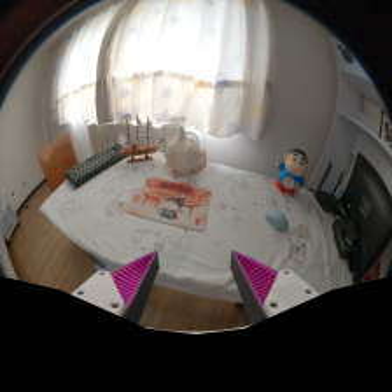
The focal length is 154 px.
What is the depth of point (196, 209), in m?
0.509
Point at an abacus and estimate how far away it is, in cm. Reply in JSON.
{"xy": [93, 165], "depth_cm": 56.7}
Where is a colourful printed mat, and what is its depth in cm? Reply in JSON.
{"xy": [167, 207], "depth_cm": 49.8}
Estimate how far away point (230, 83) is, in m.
0.571
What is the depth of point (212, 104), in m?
0.689
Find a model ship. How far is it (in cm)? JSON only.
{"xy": [140, 135], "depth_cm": 60.8}
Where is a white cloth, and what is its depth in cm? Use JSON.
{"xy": [105, 219], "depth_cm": 42.0}
